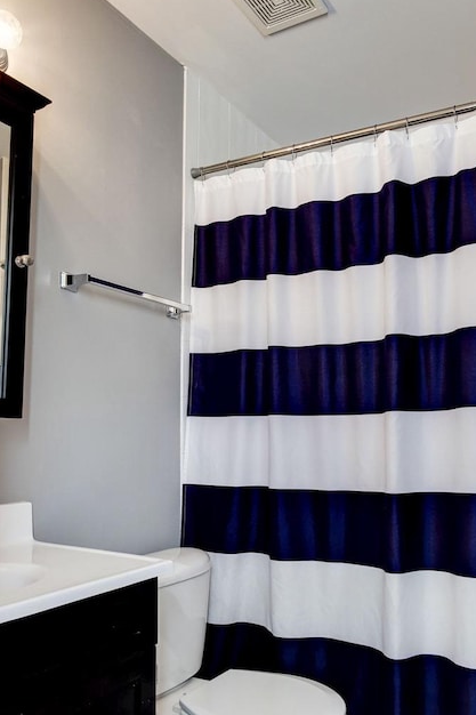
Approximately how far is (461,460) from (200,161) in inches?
53.8

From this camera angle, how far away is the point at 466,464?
158cm

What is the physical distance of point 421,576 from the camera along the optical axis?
162 cm

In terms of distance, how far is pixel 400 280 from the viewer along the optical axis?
68.4 inches

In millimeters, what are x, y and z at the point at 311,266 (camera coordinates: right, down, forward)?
(232, -282, 1926)

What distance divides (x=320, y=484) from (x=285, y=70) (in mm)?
1405

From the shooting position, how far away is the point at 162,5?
6.20ft

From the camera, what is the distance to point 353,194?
6.16ft

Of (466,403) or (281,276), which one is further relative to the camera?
(281,276)

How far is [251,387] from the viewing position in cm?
198

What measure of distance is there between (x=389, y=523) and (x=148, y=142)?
1.38 metres

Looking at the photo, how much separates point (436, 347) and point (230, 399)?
2.26 ft

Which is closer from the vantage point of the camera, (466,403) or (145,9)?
(466,403)

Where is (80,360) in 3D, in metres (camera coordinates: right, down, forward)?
(-0.43, 0.01, 1.68)

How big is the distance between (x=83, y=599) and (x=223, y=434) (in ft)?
3.29

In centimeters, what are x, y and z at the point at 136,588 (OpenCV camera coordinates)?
(-20, 45, 115)

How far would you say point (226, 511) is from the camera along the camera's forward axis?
195 cm

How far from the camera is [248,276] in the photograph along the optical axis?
2042mm

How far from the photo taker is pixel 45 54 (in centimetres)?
168

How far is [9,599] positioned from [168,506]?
1.05 meters
